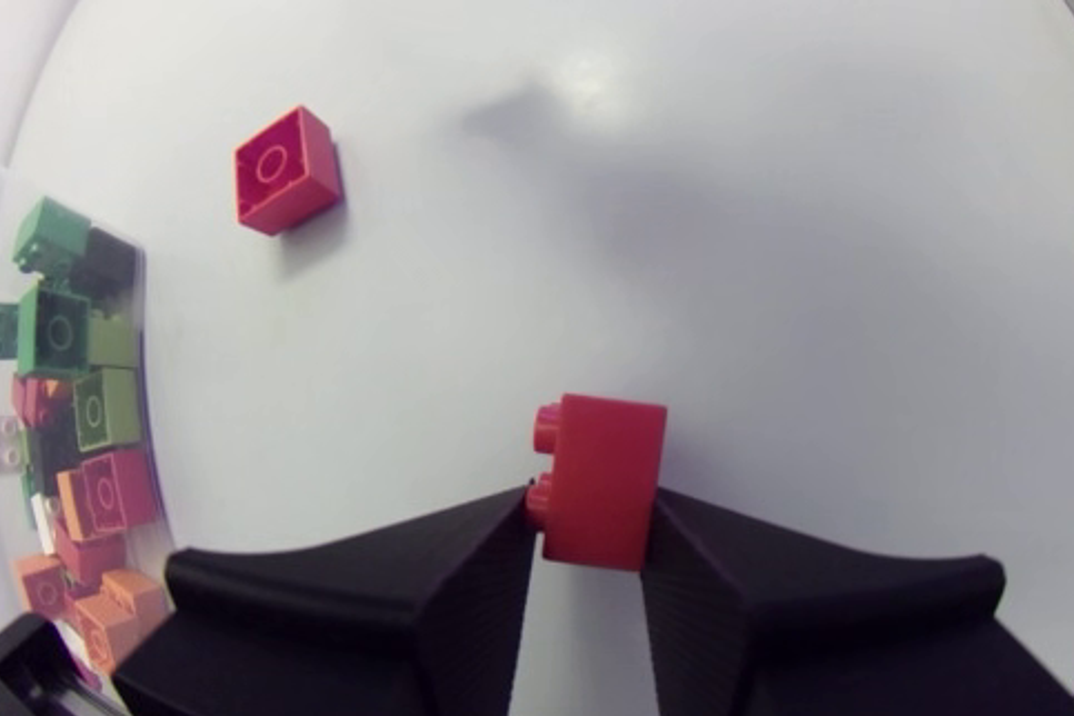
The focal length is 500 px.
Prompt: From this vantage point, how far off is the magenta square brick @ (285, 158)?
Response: 0.133 m

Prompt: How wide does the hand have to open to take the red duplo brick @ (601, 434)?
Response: 0.020 m

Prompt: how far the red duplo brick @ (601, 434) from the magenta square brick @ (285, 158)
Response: 0.134 m

